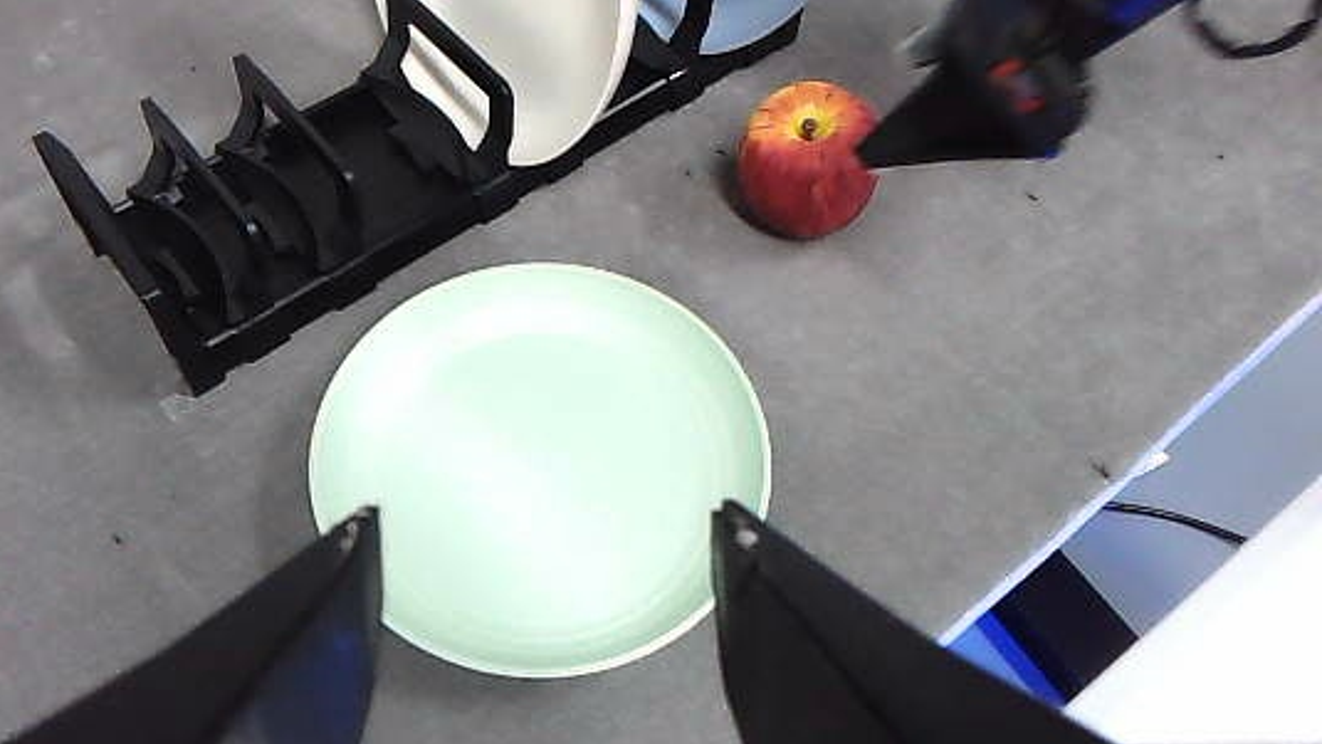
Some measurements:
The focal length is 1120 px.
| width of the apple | 6 centimetres |
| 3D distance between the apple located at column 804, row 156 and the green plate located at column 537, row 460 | 19 centimetres |
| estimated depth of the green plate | 51 centimetres |
